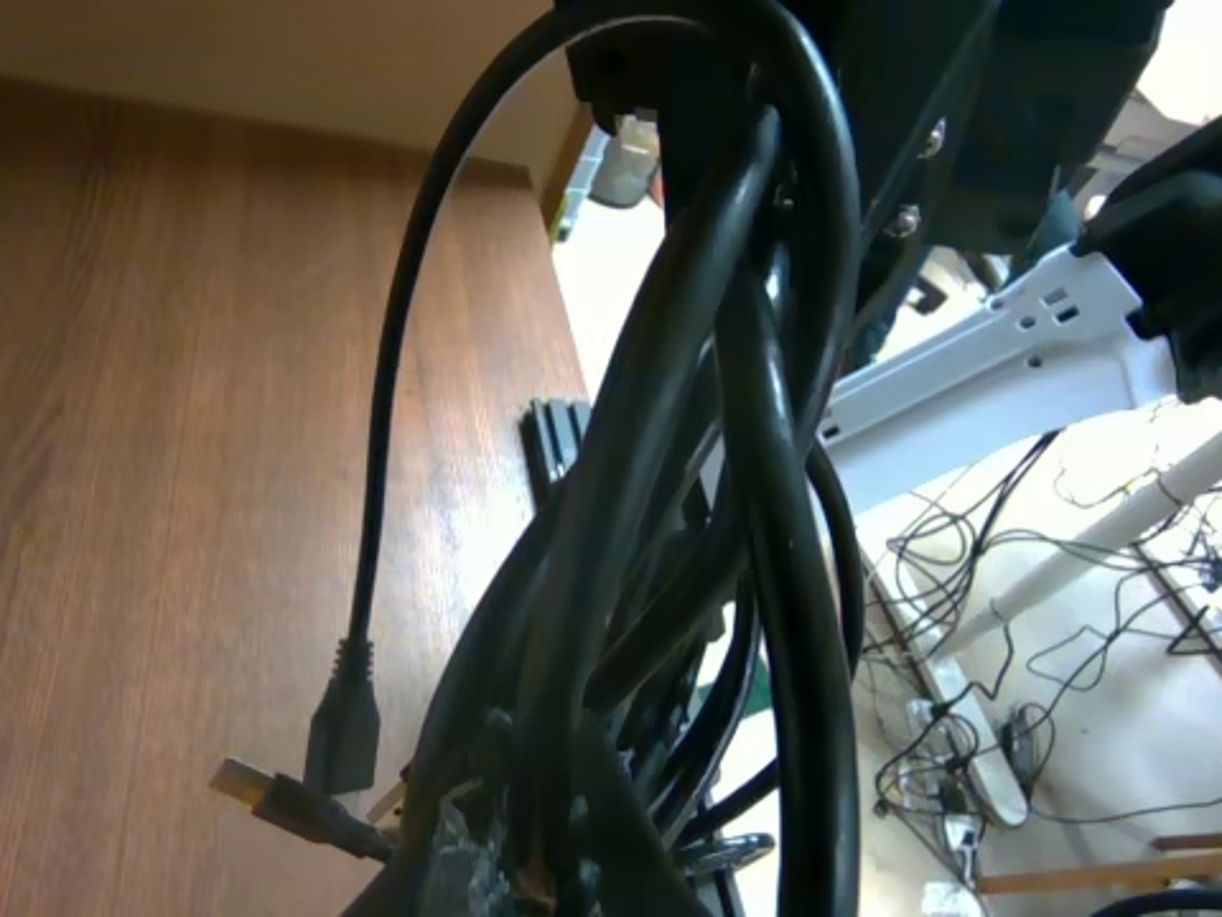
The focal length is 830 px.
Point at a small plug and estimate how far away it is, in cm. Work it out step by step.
Position in the image: (342, 739)
Edges: (314, 714), (377, 722)
Apparent span = √((377 − 314)² + (722 − 714)²) = 64 px
Real span ≈ 1.7 cm
Distance from the camera = focal length × real span / apparent span = 830 × 1.7 / 64 = 22.0 cm
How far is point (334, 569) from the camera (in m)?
0.52
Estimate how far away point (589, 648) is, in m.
0.09
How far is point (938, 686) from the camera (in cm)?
169.8
